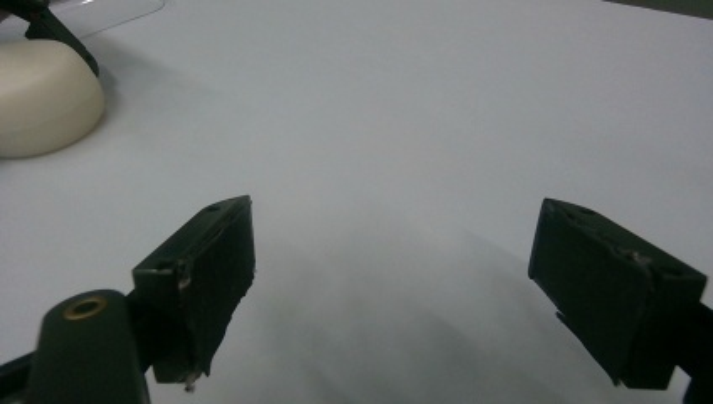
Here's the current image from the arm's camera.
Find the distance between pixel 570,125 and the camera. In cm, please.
19.9 cm.

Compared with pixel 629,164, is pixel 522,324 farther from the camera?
No.

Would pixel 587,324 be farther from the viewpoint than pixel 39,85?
No.

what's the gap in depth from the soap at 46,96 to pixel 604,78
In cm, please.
6.0 cm.

